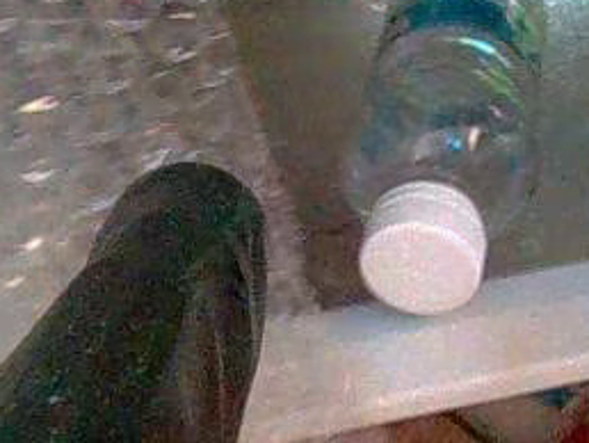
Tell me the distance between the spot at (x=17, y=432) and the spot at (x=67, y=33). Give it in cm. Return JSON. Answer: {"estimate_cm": 8.8}
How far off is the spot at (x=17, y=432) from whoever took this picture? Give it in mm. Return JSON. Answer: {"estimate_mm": 65}
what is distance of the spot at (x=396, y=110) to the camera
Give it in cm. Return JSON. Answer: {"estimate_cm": 29.4}
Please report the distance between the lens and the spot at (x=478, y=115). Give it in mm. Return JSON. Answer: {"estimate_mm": 287}
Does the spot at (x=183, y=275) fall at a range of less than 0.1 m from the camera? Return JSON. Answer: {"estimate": true}
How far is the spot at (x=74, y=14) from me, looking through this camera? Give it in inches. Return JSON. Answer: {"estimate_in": 5.5}
